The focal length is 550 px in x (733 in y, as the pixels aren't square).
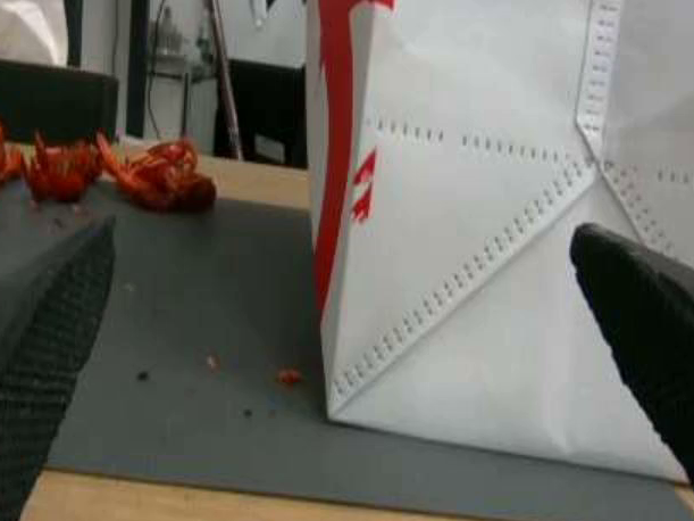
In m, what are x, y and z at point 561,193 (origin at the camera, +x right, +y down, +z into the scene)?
(0.088, -0.021, 0.235)

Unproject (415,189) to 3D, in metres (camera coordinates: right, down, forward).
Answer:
(0.027, -0.022, 0.226)

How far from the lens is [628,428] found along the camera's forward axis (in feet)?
0.819

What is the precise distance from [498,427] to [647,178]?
0.326 feet

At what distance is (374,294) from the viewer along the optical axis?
0.232 metres

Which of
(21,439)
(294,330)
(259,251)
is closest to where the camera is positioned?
(21,439)

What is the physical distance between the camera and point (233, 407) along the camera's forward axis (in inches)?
9.55

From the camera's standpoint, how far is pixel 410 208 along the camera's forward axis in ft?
0.745

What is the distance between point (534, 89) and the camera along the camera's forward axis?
8.91 inches

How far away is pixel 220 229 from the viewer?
0.467m

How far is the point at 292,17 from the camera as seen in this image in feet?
8.330

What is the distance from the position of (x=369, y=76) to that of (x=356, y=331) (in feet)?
0.259

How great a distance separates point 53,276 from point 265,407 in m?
0.165

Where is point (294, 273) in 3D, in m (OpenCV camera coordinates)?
(-0.039, 0.007, 0.403)

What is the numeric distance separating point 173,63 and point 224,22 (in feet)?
2.807

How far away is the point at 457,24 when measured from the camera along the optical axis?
217 mm

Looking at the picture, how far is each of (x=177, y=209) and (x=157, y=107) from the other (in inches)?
54.84

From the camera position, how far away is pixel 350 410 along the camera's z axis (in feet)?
0.795

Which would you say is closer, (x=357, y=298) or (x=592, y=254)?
(x=592, y=254)

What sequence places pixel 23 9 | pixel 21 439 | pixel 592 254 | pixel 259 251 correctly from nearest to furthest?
pixel 21 439
pixel 592 254
pixel 259 251
pixel 23 9

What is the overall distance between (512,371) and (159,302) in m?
0.199

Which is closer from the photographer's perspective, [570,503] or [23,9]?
[570,503]
